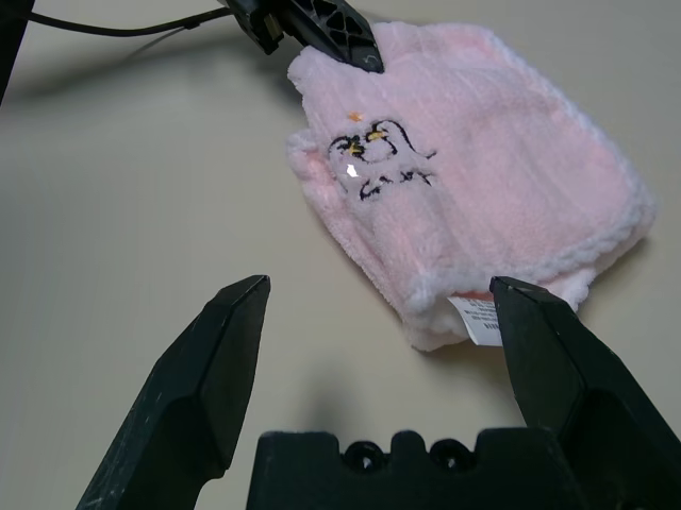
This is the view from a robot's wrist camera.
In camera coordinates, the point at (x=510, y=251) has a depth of 6.3 inches.
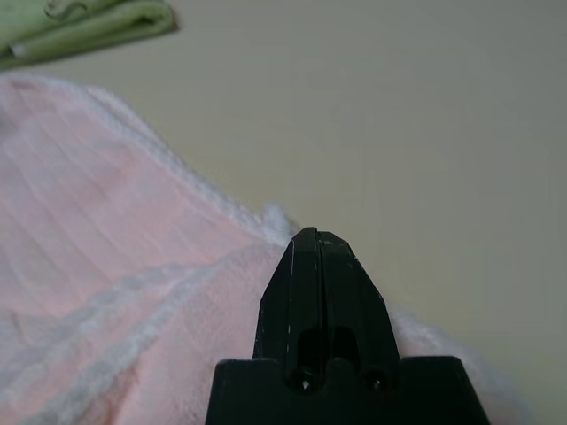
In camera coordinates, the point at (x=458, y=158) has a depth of 8.2 inches.
